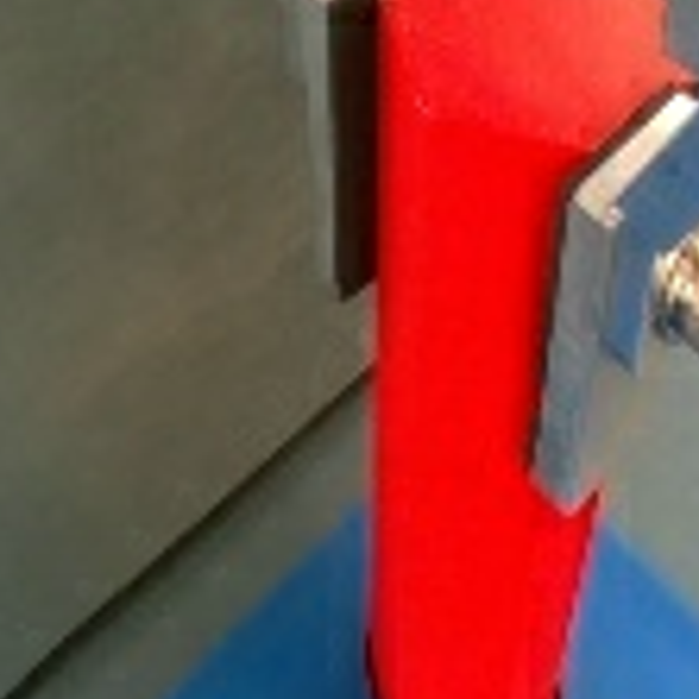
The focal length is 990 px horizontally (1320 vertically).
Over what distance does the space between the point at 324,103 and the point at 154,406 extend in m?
0.173

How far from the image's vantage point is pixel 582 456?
0.427ft

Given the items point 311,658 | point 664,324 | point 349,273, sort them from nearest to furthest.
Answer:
point 664,324, point 349,273, point 311,658

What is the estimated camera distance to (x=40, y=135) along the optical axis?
0.287m

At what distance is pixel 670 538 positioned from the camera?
0.290m

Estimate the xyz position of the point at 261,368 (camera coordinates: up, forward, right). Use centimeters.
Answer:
(-0.5, 31.7, -2.8)

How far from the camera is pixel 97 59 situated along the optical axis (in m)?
0.297

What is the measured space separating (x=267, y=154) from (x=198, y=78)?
2.8cm

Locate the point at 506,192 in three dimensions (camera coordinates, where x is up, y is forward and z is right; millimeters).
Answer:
(14, 124, 19)

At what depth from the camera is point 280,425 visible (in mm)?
318

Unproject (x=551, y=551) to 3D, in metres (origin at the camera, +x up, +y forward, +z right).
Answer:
(-0.024, 0.156, 0.032)

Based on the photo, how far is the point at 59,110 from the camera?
0.951 ft

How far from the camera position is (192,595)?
0.935 ft

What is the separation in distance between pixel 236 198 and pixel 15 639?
121 millimetres

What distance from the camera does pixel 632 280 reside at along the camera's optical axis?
0.113 metres

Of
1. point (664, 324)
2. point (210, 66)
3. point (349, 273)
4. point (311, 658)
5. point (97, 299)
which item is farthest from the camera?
point (210, 66)

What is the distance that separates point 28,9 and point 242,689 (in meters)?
0.158

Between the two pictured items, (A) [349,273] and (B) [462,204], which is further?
(A) [349,273]

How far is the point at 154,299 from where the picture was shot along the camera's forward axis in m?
0.302

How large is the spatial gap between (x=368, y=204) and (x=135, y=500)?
0.165 m

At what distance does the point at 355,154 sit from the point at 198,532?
0.568ft

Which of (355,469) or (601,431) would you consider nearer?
(601,431)

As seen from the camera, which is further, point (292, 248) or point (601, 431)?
point (292, 248)
